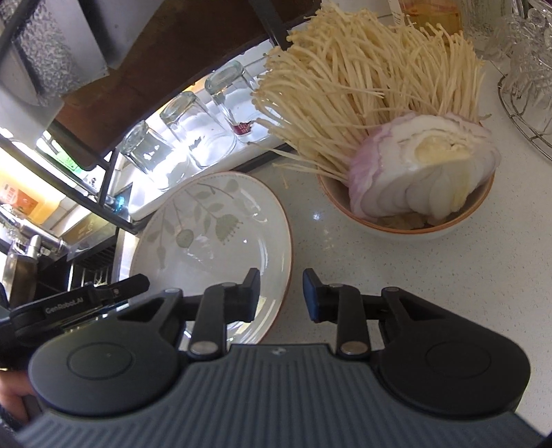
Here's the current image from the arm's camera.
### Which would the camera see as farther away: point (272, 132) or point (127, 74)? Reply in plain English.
That's point (127, 74).

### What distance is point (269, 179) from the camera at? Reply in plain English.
10.5 inches.

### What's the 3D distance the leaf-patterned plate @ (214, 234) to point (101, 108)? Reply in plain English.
Close to 8.9 inches.

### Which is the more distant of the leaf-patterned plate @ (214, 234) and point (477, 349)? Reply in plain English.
The leaf-patterned plate @ (214, 234) sits farther back.

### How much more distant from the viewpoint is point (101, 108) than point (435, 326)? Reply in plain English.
Point (101, 108) sits 7.6 inches further back.

